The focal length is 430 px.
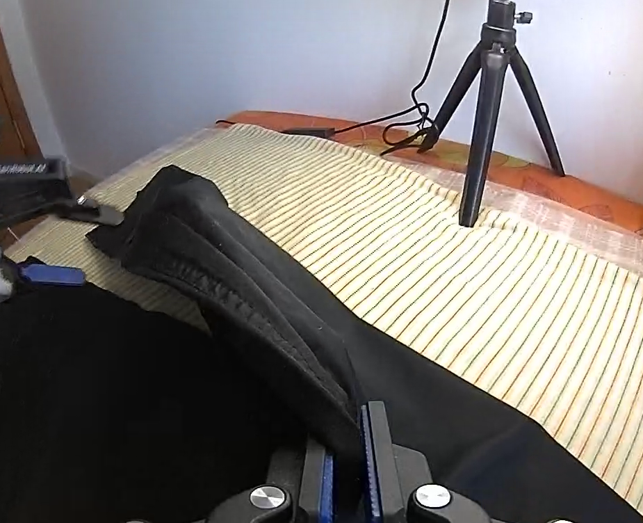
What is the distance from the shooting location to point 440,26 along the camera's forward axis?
390 mm

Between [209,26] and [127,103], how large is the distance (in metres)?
0.411

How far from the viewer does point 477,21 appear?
0.367 metres

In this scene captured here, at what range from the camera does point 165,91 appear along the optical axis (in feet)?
2.569

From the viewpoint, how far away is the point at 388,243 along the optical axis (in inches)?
12.60

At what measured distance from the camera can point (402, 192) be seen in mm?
372

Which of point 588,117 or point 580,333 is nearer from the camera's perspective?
point 580,333

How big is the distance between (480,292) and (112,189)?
1.423 ft

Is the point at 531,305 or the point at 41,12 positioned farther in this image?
the point at 41,12

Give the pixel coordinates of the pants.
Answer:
(254, 290)

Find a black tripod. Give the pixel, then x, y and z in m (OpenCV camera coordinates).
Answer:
[491, 94], at (0.136, -0.139, 0.313)

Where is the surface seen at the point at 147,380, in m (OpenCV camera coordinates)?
(-0.104, 0.068, 0.234)

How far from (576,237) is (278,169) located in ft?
0.959

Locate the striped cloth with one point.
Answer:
(546, 309)

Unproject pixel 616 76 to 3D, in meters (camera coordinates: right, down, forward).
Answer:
(0.269, -0.182, 0.303)

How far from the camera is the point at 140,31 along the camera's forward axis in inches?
28.50

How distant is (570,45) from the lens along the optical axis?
31.8 cm

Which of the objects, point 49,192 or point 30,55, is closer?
point 49,192

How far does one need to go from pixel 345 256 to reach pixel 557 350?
16.2 cm

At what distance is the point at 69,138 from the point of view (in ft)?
4.234
